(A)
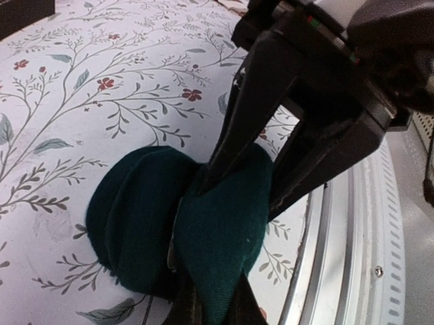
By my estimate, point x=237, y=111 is 9.2 centimeters from the camera.
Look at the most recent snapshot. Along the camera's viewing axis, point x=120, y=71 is 18.1 centimeters out.
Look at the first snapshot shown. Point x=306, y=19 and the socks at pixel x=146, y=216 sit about 11.1 centimeters from each other.
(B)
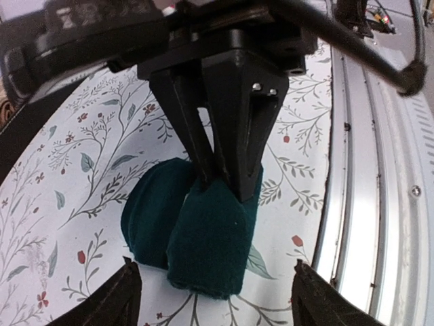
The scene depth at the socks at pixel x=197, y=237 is 10.7 centimeters.
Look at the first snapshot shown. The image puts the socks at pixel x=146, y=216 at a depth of 10.1 centimeters.
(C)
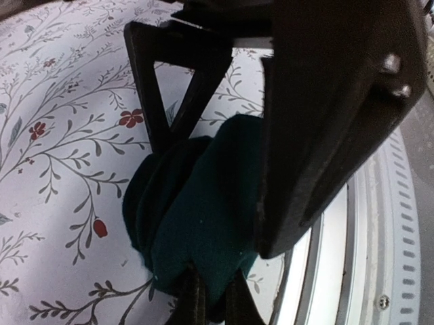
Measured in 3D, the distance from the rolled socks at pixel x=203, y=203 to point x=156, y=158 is 5.2 centimeters.
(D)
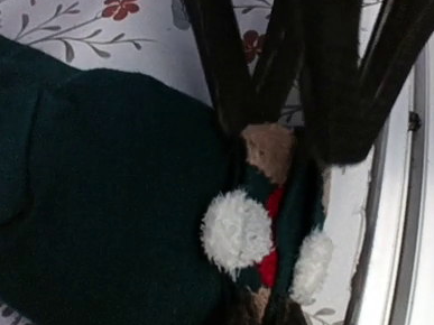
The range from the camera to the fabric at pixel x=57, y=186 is 11.2 centimeters.
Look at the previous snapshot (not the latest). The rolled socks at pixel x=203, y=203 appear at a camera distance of 8.8 centimeters.
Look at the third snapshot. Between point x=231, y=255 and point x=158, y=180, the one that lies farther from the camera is point x=158, y=180.
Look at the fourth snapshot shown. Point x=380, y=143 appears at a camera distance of 13.7 centimeters.
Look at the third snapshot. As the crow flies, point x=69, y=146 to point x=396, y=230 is 24.5 centimeters.
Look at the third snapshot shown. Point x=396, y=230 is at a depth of 13.7 centimeters.
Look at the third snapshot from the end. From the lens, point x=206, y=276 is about 9.7 centimeters away.
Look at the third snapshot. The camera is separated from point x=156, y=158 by 12.8 centimeters.
